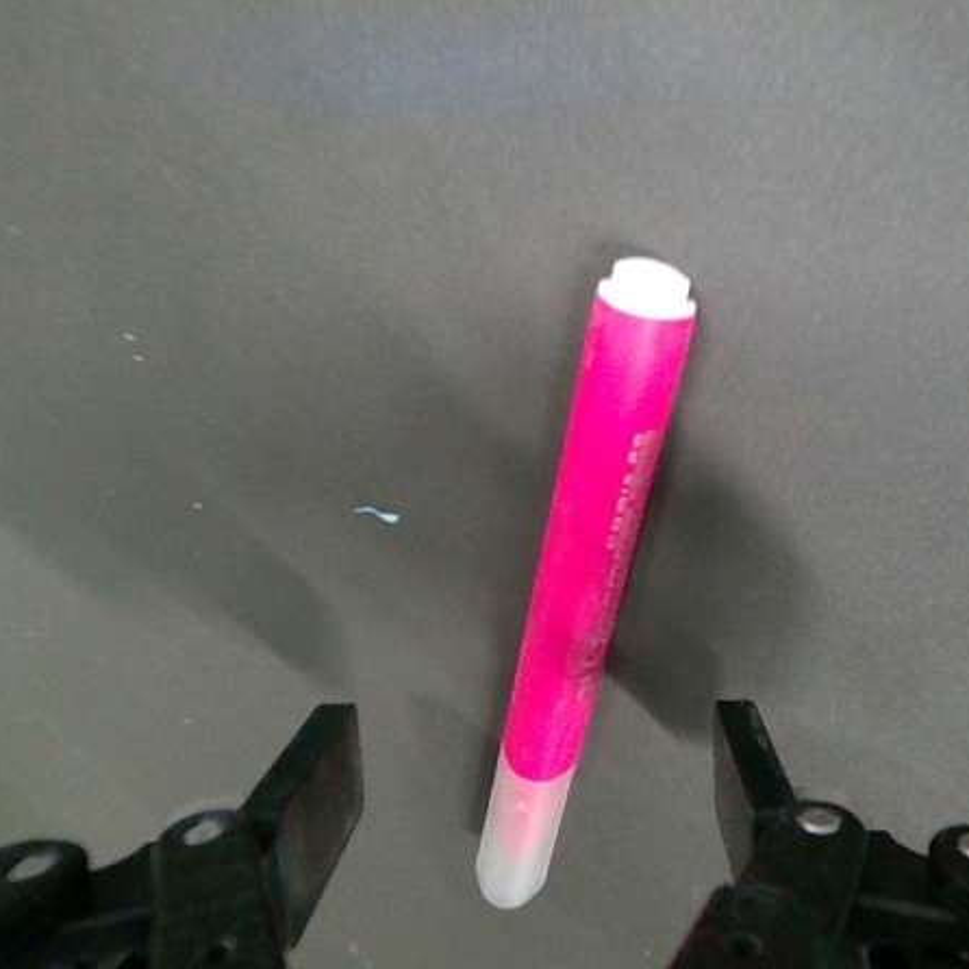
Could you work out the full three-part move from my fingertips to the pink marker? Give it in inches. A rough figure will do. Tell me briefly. It's 0 inches to the right, 2 inches up and 1 inch back.
